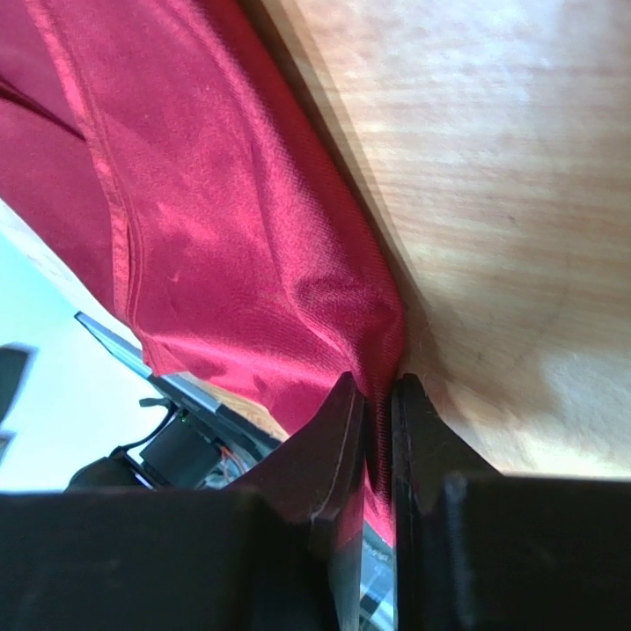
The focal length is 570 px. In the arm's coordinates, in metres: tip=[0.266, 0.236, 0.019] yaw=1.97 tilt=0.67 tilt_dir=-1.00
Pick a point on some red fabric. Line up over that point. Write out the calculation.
Red fabric: pixel (109, 104)
Spot straight below the gripper: (397, 352)
Gap right in the image ≈ -0.085 m
Gap up in the image ≈ 0.047 m
Image right, in the arm's axes = (cos(yaw), sin(yaw)) = (cos(1.97), sin(1.97)) = (-0.389, 0.921)
Image up, in the arm's axes = (-sin(yaw), cos(yaw)) = (-0.921, -0.389)
Move = gap right × image right + gap up × image up = -0.085 × (-0.389, 0.921) + 0.047 × (-0.921, -0.389) = (-0.010, -0.097) m
Goal = tip + move = (0.266, 0.236) + (-0.010, -0.097) = (0.256, 0.139) m
Distance to move = √((-0.010)² + (-0.097)²) = 0.098 m
Lined up to begin with (within 0.02 m)? 0.098 ≥ 0.02, so no
